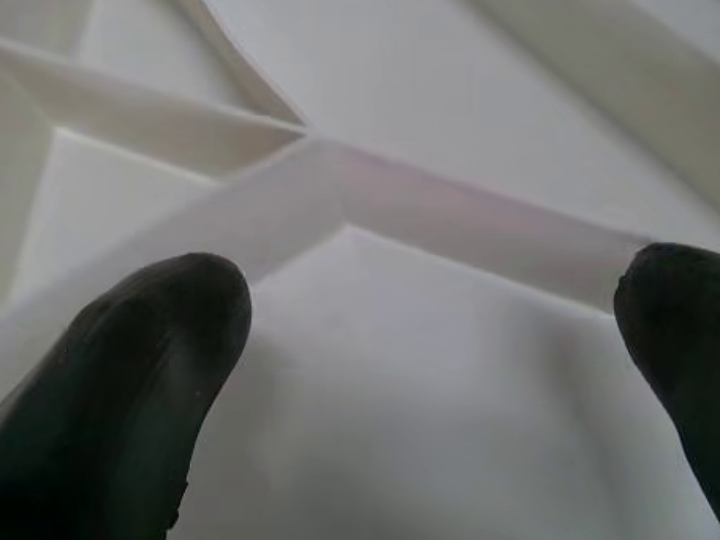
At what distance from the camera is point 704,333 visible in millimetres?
80

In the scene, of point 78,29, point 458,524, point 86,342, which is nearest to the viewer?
point 86,342

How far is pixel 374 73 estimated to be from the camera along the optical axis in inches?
6.45

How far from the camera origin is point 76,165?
0.157 m

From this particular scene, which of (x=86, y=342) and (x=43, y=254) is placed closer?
(x=86, y=342)

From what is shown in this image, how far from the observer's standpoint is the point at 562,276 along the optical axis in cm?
12.6

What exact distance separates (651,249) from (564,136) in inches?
2.37

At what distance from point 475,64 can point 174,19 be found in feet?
0.282

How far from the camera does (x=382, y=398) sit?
134 millimetres

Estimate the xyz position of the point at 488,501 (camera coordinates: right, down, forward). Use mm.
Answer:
(24, 43, 121)

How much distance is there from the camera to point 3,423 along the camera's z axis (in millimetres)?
62

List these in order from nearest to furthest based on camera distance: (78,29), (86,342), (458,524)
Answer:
(86,342)
(458,524)
(78,29)

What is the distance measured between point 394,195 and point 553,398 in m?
0.050

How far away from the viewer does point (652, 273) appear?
0.302ft

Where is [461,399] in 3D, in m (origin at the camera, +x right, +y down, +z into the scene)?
(0.021, 0.026, 0.132)

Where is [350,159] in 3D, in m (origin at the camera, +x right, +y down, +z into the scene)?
(-0.002, -0.023, 0.130)

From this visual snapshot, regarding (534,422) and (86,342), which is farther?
(534,422)

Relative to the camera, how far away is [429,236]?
135 mm

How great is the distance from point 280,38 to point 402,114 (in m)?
0.042

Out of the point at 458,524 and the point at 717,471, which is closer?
the point at 717,471

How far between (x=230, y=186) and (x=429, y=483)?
0.228ft

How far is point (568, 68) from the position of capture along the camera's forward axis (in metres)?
0.156

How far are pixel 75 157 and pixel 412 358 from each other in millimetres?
95
